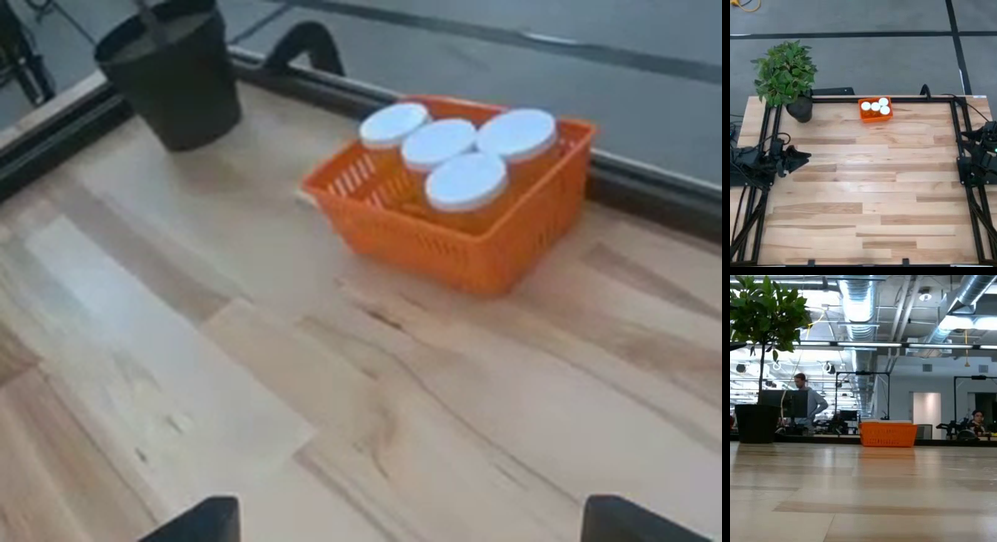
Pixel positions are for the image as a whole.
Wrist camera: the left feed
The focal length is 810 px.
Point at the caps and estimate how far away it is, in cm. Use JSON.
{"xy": [465, 180], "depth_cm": 43.9}
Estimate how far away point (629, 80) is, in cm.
212.8
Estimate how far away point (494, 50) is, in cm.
247.8
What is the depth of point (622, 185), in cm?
47.4
